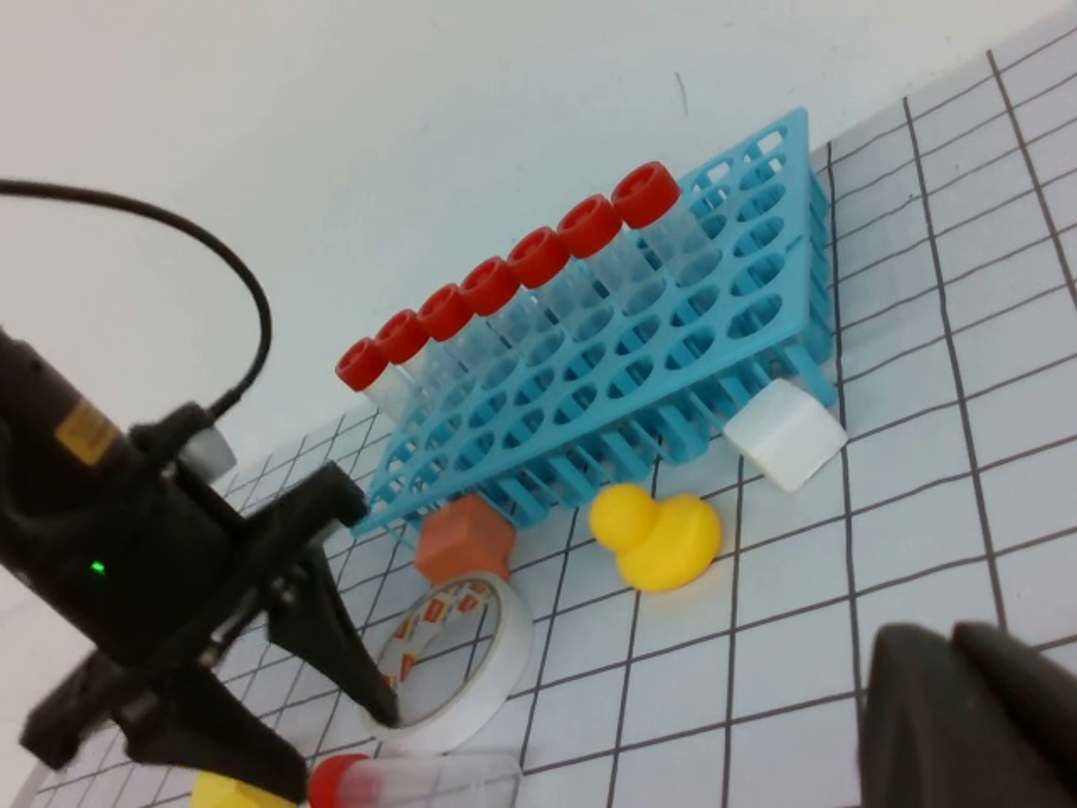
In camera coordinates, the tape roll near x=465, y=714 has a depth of 41.4 cm.
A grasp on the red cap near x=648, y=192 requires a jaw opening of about 2.7 cm.
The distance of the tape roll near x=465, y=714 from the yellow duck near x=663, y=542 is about 10.8 cm.
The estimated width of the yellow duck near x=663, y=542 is 4.8 cm.
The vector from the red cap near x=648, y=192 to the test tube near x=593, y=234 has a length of 3.2 cm.
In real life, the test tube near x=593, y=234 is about 5.7 cm long.
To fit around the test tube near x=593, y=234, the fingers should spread 2.4 cm.
